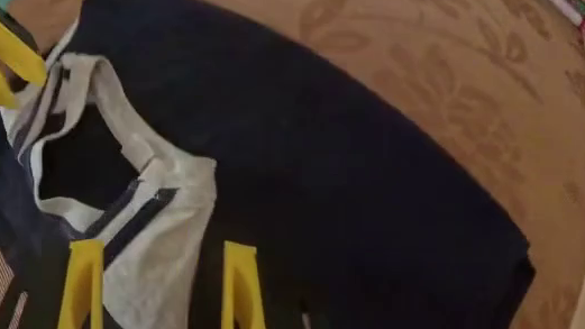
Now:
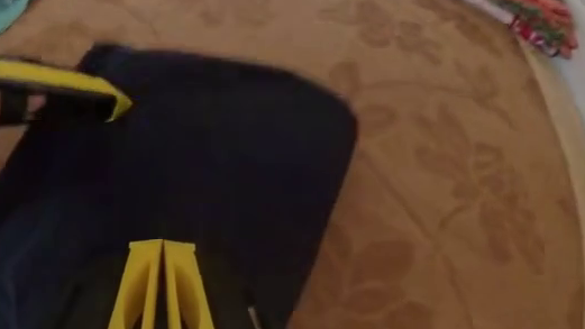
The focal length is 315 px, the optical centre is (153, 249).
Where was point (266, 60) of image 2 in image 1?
out of view
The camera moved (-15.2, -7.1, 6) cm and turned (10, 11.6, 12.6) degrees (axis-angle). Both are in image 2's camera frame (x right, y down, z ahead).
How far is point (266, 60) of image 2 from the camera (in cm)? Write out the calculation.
Match in image 1: out of view, so can't triangulate
Estimated depth: about 34.9 cm
